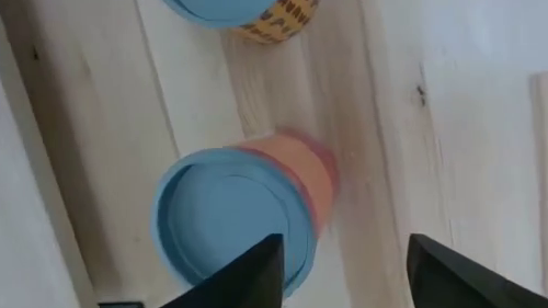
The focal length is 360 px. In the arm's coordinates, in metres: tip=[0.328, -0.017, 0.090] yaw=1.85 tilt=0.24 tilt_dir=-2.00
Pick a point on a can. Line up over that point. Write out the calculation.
Can: pixel (238, 214)
Where the gripper would land: (363, 187)
Gap right in the picture ≈ -0.042 m
Gap up in the picture ≈ 0.005 m (as if seen from straight overhead; perspective puts the point's pixel below the landing spot)
Picture right, in the arm's axes = (cos(yaw), sin(yaw)) = (cos(1.85), sin(1.85)) = (-0.276, 0.961)
Picture up, in the arm's axes = (-sin(yaw), cos(yaw)) = (-0.961, -0.276)
Move = gap right * picture right + gap up * picture up = -0.042 * (-0.276, 0.961) + 0.005 * (-0.961, -0.276) = (0.007, -0.042) m
Goal = tip + move = (0.328, -0.017) + (0.007, -0.042) = (0.335, -0.059) m
Distance to move = sqrt(0.007^2 + (-0.042)^2) = 0.043 m
Lined up to begin with (within 0.02 m)? 0.043 >= 0.02, so no
